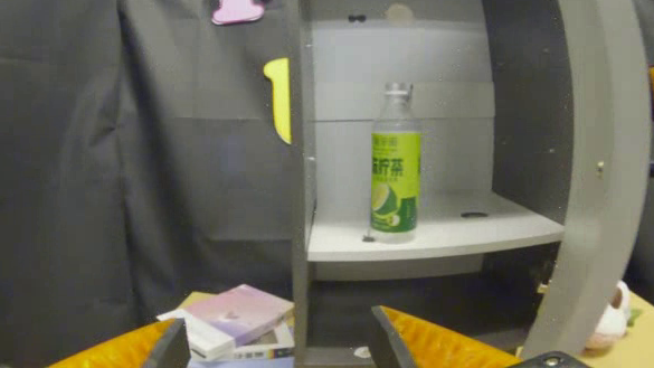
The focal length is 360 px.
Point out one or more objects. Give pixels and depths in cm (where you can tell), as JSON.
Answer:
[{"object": "cabinet", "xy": [300, 93], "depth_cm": 38.1}, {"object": "small pale toy", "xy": [610, 322]}, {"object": "white shelf", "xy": [443, 235], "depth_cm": 48.7}, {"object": "clear bottle", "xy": [394, 166]}]

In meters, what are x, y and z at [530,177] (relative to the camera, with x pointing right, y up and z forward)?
(0.348, -0.001, 0.541)

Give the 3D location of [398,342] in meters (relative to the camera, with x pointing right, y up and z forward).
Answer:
(0.029, -0.070, 0.124)

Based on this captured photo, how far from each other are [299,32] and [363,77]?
1.019 feet

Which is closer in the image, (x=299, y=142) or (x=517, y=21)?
(x=299, y=142)

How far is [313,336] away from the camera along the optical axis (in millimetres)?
564

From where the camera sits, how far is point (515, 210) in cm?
55.4

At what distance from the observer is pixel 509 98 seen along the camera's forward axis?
0.600m

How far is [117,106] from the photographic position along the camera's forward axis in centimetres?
99.1

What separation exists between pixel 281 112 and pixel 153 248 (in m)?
0.656

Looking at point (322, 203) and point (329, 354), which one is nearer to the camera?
point (329, 354)

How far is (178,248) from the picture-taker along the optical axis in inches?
42.10

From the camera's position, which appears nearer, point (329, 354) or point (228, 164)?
point (329, 354)

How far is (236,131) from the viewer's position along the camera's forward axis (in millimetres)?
1020

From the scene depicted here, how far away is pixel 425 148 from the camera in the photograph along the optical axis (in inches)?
27.19

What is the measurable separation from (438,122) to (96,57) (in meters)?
1.042

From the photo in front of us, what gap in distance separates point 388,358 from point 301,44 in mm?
367

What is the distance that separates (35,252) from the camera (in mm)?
731
